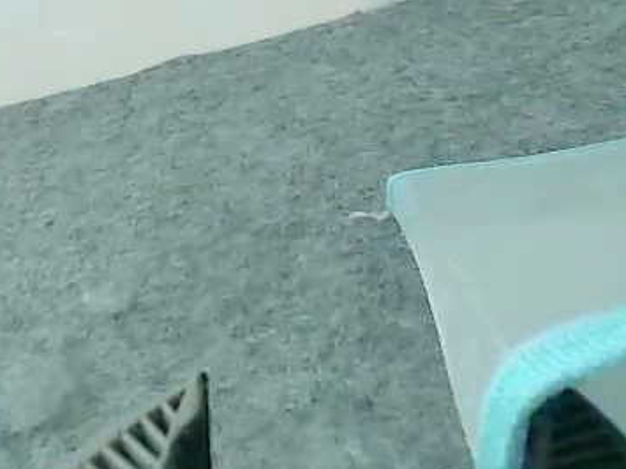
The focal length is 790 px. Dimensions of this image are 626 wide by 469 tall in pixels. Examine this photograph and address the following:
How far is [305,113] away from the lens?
1.123 feet

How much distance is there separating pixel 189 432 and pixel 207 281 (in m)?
0.18

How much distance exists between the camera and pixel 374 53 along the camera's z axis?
35.6 cm

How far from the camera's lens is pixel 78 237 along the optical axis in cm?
32.7

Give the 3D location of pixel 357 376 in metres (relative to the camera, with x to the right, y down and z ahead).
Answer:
(0.014, 0.044, 0.244)

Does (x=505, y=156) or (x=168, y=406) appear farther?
(x=505, y=156)

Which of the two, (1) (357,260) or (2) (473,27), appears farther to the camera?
(2) (473,27)

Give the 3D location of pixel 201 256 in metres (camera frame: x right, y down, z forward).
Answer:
(-0.042, 0.008, 0.300)

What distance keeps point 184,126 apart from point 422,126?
0.11m

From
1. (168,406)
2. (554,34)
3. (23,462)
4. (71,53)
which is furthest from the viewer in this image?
(71,53)

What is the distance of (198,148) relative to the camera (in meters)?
0.35

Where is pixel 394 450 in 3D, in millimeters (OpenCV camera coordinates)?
(23, 61, 224)

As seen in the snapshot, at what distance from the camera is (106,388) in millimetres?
268

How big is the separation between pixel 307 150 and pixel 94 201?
96 mm

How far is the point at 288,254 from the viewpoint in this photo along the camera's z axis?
0.29 meters

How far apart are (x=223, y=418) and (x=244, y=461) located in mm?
17

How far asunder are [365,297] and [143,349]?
0.263 feet

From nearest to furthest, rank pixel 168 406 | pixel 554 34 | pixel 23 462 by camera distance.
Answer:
pixel 168 406 → pixel 23 462 → pixel 554 34

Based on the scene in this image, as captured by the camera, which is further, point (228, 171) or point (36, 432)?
point (228, 171)

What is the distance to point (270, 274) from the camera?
284 mm

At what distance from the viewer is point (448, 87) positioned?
0.33 meters

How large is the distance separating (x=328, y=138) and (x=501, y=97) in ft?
0.23

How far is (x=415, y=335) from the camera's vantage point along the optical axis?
24.9cm
